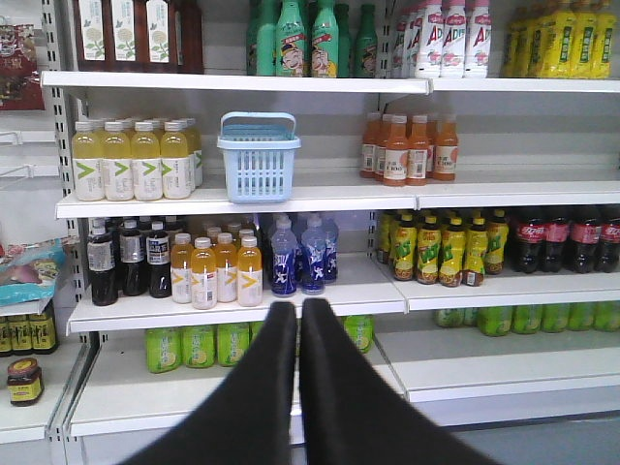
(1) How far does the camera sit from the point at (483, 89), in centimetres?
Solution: Roughly 118.8 cm from the viewpoint.
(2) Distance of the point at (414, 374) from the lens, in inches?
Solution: Somewhere near 55.9 in.
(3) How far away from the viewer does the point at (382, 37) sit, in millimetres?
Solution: It's about 1449 mm away.
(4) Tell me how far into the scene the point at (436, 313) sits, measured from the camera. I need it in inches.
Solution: Maybe 66.9 in.
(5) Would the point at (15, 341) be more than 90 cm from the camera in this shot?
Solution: Yes
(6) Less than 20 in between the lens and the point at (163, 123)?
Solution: No
